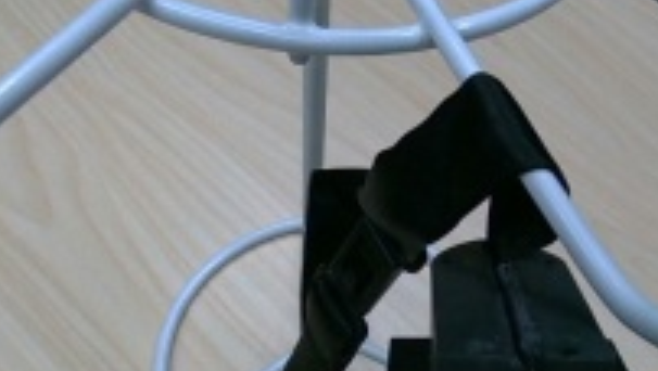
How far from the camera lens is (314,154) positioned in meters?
0.185

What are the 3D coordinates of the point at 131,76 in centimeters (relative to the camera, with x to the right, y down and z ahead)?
(-9.4, -5.2, 36.9)

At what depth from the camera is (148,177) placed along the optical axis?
333mm

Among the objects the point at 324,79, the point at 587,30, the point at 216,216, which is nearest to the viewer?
the point at 324,79

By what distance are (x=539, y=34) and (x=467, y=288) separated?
339 mm

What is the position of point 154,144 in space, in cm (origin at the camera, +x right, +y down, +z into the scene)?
(-7.9, -1.8, 34.5)

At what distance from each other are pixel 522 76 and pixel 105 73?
0.213m

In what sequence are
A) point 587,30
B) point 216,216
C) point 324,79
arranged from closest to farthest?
point 324,79
point 216,216
point 587,30

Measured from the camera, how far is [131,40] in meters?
0.384

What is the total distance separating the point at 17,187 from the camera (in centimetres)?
32.9

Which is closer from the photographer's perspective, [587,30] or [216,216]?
[216,216]

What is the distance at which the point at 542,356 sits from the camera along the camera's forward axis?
0.250ft

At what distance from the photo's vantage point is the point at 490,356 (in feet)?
0.256

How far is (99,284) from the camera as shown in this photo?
0.985ft

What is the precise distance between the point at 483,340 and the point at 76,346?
9.33 inches

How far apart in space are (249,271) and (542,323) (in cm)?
23.0

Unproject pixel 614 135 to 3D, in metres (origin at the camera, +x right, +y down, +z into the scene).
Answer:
(0.149, -0.027, 0.358)

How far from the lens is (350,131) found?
13.93 inches

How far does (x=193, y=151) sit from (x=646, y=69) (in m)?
0.251

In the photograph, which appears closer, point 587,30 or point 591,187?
point 591,187

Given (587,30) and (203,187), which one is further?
(587,30)

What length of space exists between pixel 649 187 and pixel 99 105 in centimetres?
27.1

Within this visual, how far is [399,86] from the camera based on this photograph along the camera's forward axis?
373 millimetres
